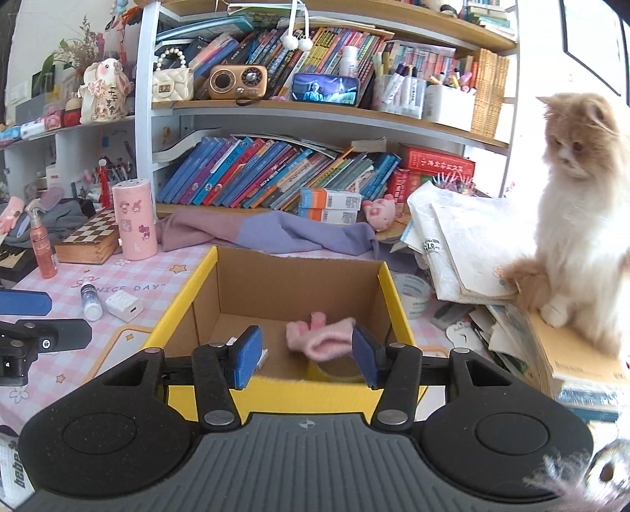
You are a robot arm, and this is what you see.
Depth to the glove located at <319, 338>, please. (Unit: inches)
11.9 in
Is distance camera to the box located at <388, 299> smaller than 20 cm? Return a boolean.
False
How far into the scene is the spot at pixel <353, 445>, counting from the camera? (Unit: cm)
4.8 cm
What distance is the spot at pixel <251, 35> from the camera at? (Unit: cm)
55.6 cm
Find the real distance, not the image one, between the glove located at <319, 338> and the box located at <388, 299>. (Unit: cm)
9.8 cm
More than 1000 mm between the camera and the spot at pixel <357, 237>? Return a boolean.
False
